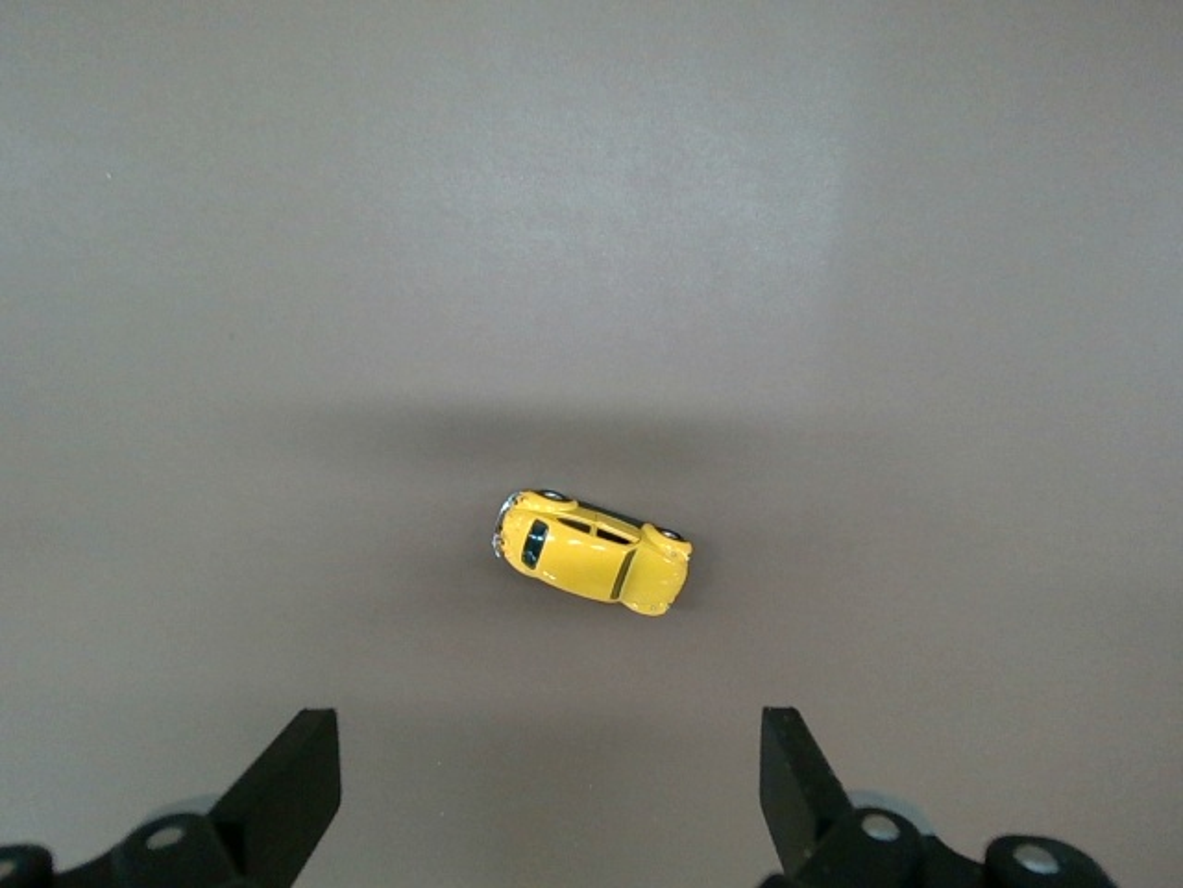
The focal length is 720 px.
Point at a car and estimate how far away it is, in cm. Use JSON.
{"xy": [594, 550], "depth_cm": 37.4}
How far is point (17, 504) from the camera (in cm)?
40.6
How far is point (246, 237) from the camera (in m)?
0.377
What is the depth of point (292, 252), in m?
0.378
